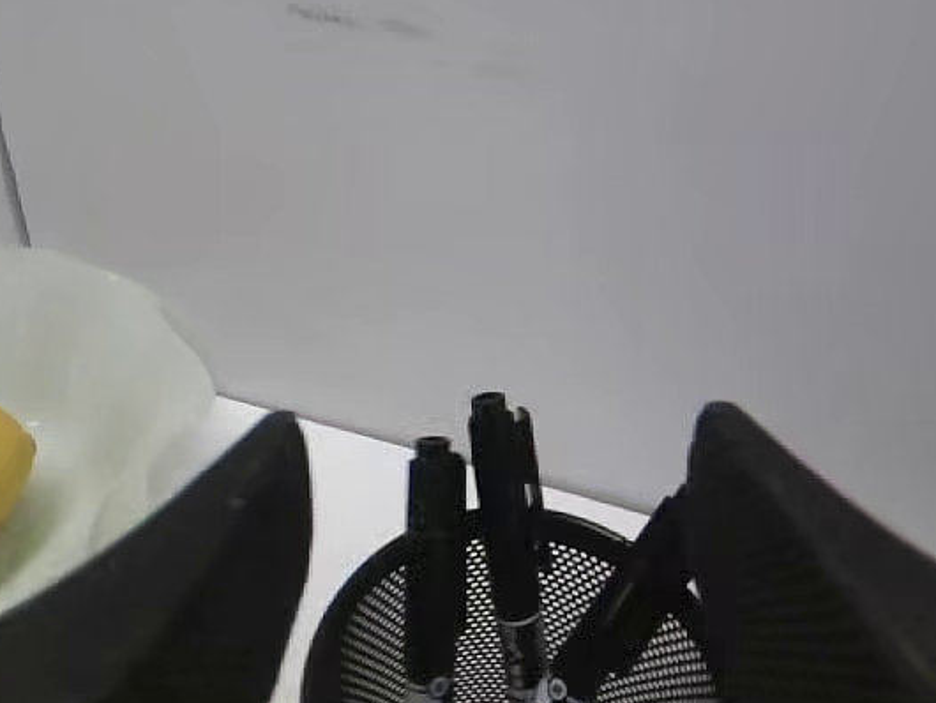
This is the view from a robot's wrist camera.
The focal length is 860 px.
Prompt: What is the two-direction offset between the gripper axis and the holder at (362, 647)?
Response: left 3.0 cm, down 7.0 cm

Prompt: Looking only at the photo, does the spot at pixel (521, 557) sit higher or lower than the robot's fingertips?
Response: lower

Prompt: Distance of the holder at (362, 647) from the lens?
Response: 18.3 cm

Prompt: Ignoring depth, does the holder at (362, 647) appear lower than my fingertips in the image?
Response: yes

